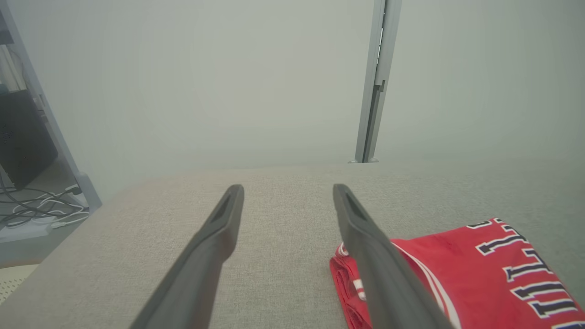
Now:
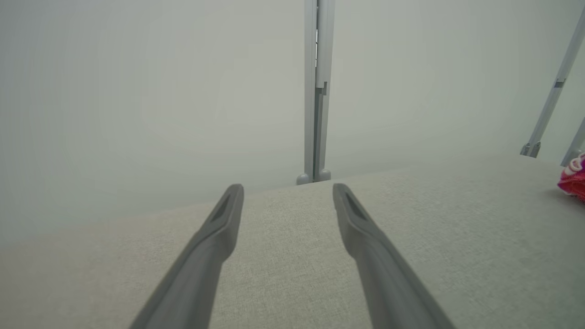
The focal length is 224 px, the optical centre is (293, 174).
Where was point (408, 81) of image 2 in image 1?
[465, 83]
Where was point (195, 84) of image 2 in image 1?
[277, 77]
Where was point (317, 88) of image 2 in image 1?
[375, 86]
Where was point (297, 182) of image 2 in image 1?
[348, 163]
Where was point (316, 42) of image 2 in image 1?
[379, 45]
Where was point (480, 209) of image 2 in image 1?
[501, 191]
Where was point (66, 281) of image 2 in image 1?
[205, 194]
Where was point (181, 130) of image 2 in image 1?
[261, 113]
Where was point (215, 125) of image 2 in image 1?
[286, 111]
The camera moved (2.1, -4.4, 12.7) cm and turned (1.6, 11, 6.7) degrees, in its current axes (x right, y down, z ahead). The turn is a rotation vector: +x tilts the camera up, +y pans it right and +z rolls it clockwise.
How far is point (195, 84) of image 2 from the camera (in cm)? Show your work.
Match in image 1: (277, 77)
Lens distortion: small
Without the rotation = (277, 77) rotated by (-1.6, -11, -6.7) degrees = (222, 86)
Shift in x = 222 − 195 = 27 px
Pixels from centre = 222 − 293 = -71 px
Depth = (focal length × move right − pixels from centre × move ahead) / shift = (224 × 2.1 − (-71) × 12.7) / 27 = (470.4 − (-901.7)) / 27 = 1372.1 / 27 = 50.8 cm
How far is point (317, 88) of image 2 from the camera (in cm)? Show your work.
Match in image 1: (375, 86)
Lens distortion: small
Without the rotation = (375, 86) rotated by (-1.6, -11, -6.7) degrees = (319, 91)
Shift in y = 91 − 88 = 3 px, too small to triangulate
Depth ≈ 60.9 cm
